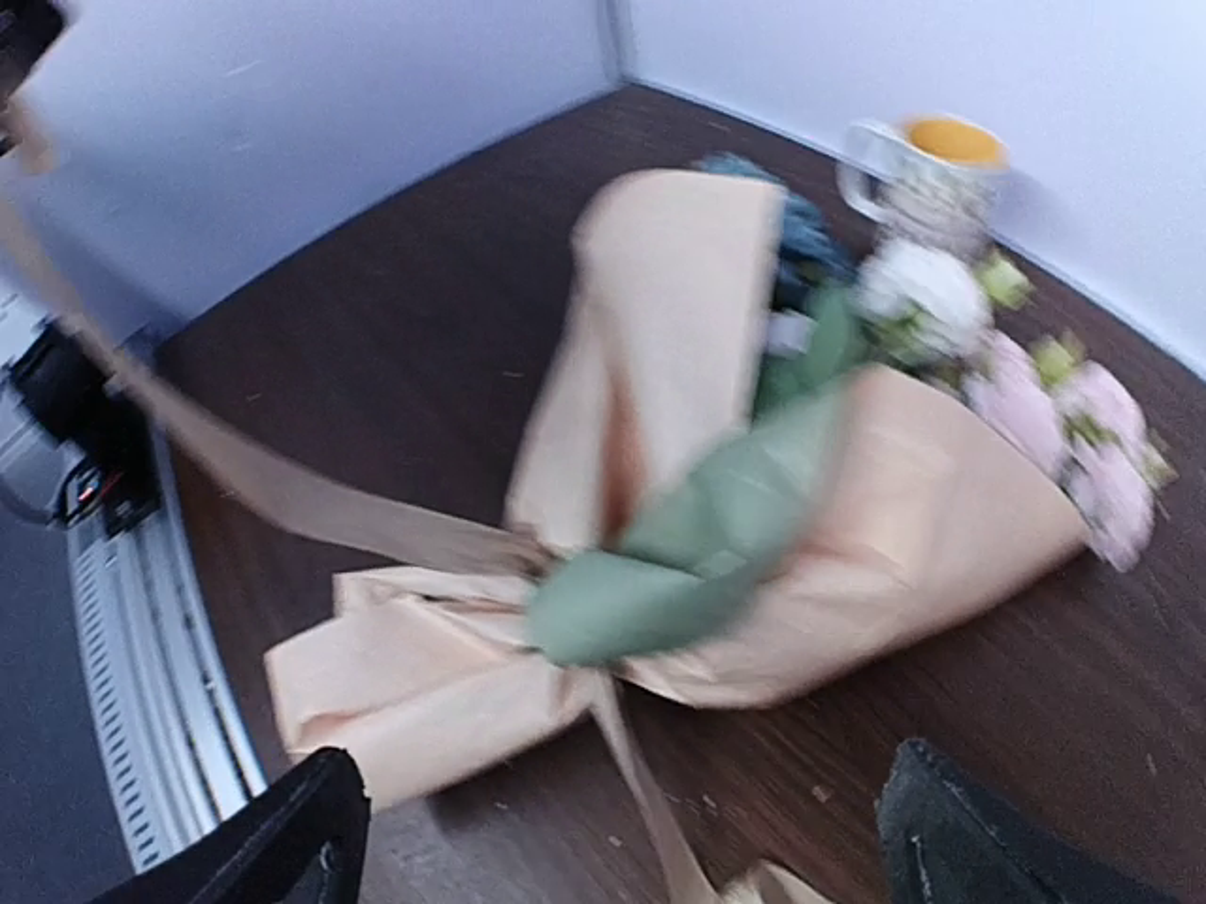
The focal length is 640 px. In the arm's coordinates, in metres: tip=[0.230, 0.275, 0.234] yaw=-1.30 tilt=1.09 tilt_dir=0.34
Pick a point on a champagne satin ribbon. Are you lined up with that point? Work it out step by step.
Champagne satin ribbon: pixel (466, 547)
Where the gripper would land, going straight down: (684, 847)
Gap right in the image ≈ -0.086 m
Gap up in the image ≈ 0.125 m
Image right, in the arm's axes = (cos(yaw), sin(yaw)) = (cos(-1.30), sin(-1.30)) = (0.267, -0.964)
Image up, in the arm's axes = (-sin(yaw), cos(yaw)) = (0.964, 0.267)
Move = gap right × image right + gap up × image up = -0.086 × (0.267, -0.964) + 0.125 × (0.964, 0.267) = (0.098, 0.116) m
Target = tip + move = (0.230, 0.275) + (0.098, 0.116) = (0.328, 0.391) m
Length of the move = √(0.098² + 0.116²) = 0.152 m
Lined up (within 0.02 m)? 0.152 ≥ 0.02, so no
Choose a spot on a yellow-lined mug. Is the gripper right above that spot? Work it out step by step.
Yellow-lined mug: pixel (928, 159)
Where the gripper would land, going straight down: (684, 847)
Gap right in the image ≈ 0.205 m
Gap up in the image ≈ 0.365 m
Image right, in the arm's axes = (cos(yaw), sin(yaw)) = (cos(-1.30), sin(-1.30)) = (0.267, -0.964)
Image up, in the arm's axes = (-sin(yaw), cos(yaw)) = (0.964, 0.267)
Move = gap right × image right + gap up × image up = 0.205 × (0.267, -0.964) + 0.365 × (0.964, 0.267) = (0.407, -0.100) m
Target = tip + move = (0.230, 0.275) + (0.407, -0.100) = (0.637, 0.175) m
Length of the move = √(0.407² + (-0.100)²) = 0.419 m
Lined up (within 0.02 m)? 0.419 ≥ 0.02, so no
